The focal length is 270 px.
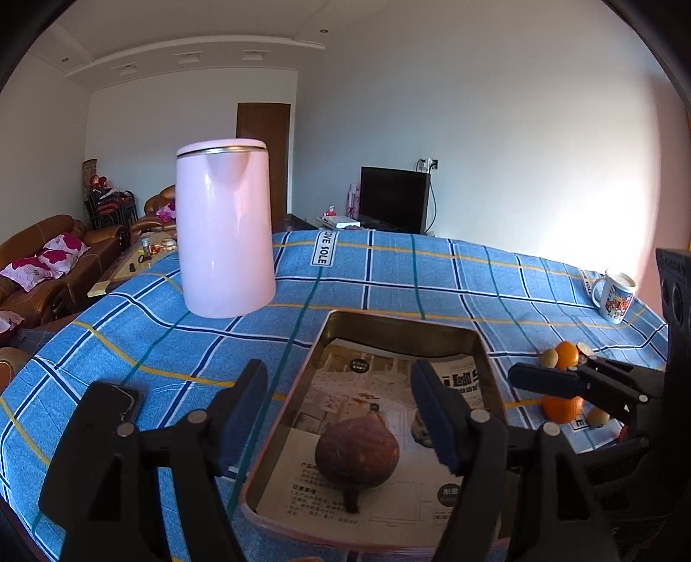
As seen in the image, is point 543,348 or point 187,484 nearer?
point 187,484

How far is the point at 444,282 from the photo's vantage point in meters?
0.415

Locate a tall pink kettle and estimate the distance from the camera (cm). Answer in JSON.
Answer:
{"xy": [225, 229], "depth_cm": 27.5}

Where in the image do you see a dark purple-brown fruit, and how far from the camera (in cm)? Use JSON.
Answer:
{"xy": [356, 454], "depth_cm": 12.0}

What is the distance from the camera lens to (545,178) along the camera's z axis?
3.054 feet

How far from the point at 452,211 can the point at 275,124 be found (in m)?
3.519

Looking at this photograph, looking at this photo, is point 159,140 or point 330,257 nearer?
point 330,257

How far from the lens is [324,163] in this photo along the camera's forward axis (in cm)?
303.6

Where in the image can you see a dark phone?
(115, 400)

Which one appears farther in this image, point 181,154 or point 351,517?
point 181,154

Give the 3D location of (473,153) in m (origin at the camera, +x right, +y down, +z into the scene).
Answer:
(0.828, -0.869, 1.291)

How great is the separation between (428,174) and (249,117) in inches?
134.25

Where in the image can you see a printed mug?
(616, 296)

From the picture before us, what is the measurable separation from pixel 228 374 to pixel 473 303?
0.357m

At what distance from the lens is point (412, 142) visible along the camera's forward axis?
171.3 cm

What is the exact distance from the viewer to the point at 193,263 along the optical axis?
11.23 inches

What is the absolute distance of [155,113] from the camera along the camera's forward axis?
249.9 cm

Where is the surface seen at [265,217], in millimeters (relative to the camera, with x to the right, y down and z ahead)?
(-92, -100, 318)

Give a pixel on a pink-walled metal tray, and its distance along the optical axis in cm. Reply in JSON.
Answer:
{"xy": [337, 322], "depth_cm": 26.1}

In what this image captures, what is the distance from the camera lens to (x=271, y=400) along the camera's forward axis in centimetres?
20.4

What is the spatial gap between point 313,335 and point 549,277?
502 mm

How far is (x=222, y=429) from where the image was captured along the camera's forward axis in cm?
7.0
